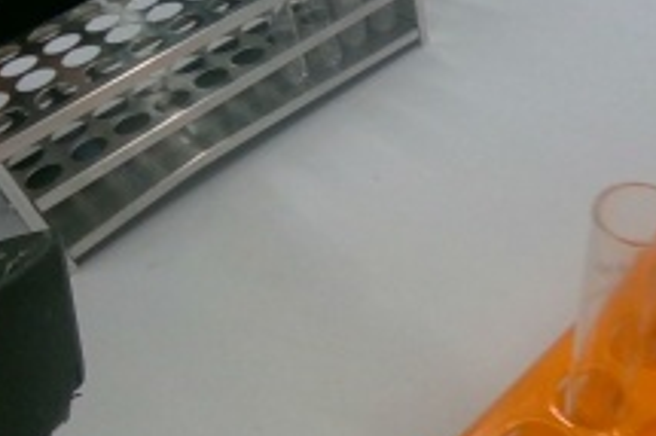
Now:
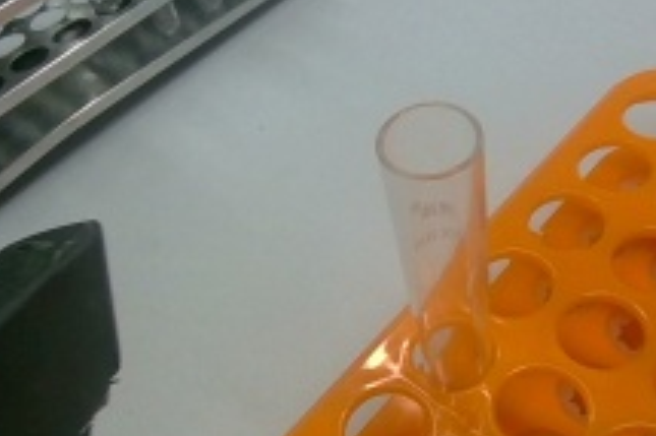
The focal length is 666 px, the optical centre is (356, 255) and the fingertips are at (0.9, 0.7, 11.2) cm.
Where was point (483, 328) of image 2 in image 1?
[623, 376]
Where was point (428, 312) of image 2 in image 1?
[576, 358]
